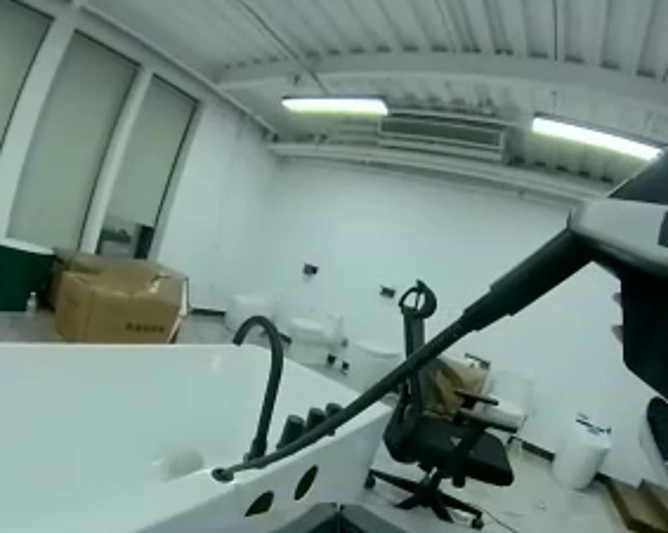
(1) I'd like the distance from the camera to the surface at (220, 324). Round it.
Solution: 4.5 m.
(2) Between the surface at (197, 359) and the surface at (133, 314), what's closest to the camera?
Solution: The surface at (197, 359).
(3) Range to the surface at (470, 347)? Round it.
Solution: 3.6 m.
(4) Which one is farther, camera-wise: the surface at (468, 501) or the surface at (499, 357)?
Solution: The surface at (499, 357).
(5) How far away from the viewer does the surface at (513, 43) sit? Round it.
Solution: 2.2 m.
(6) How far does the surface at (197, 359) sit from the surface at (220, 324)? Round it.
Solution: 3.4 m.
